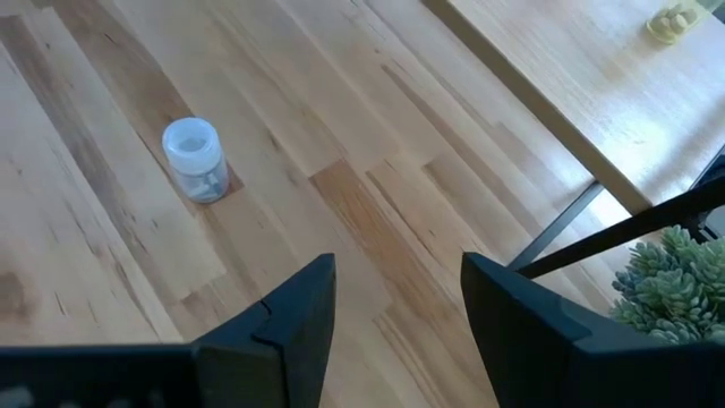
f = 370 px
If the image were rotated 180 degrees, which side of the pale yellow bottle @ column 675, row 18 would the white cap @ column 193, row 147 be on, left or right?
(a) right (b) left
a
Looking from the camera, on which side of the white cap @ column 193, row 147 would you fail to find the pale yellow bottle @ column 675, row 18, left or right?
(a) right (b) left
b
